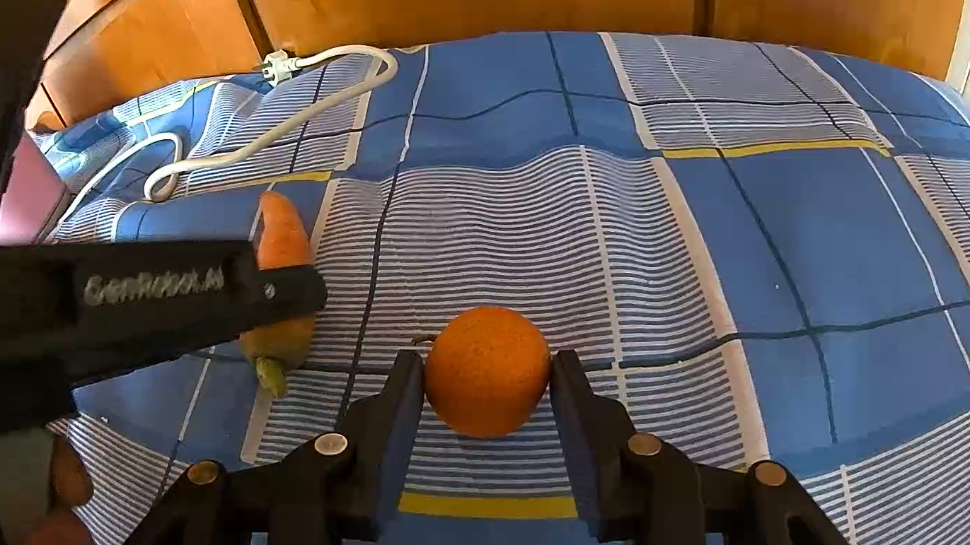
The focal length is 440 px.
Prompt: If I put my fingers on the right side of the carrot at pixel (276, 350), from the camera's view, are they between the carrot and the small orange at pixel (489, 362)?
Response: yes

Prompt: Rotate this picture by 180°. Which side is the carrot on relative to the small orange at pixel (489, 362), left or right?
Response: right

